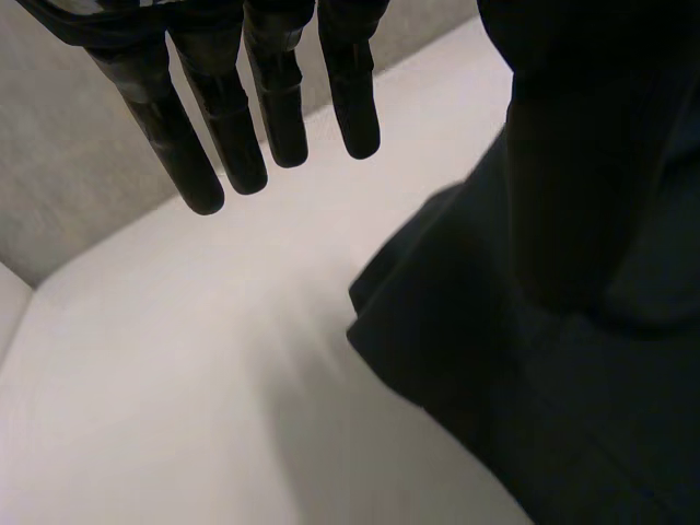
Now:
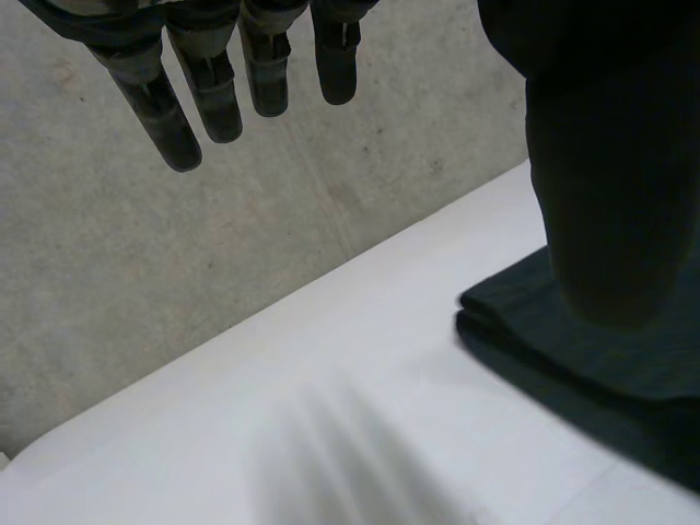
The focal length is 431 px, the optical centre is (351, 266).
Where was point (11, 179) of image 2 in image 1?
out of view
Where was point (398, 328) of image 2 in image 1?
[414, 153]
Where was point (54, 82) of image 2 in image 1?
out of view
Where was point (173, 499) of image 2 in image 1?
[207, 307]
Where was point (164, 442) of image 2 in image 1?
[186, 264]
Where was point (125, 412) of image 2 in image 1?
[138, 243]
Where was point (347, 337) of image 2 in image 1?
[360, 164]
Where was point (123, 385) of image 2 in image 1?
[129, 220]
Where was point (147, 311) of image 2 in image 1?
[143, 143]
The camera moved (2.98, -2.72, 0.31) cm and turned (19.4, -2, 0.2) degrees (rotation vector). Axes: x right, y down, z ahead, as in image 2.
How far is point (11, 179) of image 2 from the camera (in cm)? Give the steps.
Same point in image 1: out of view, so can't triangulate
Depth by eye ~ 55.0 cm
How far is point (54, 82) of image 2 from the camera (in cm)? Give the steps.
Same point in image 1: out of view, so can't triangulate
Depth by eye ~ 55.0 cm
